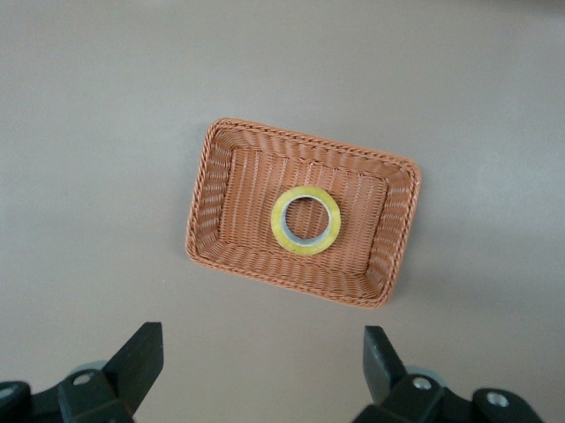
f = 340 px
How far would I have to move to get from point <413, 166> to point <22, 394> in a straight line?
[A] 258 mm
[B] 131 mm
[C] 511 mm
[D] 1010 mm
C
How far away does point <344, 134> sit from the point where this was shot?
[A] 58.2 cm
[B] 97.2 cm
A
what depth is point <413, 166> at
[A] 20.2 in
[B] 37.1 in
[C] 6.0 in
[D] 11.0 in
A
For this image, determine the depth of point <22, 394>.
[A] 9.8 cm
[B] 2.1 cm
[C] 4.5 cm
A
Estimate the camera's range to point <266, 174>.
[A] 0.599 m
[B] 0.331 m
A
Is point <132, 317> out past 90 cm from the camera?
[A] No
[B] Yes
A
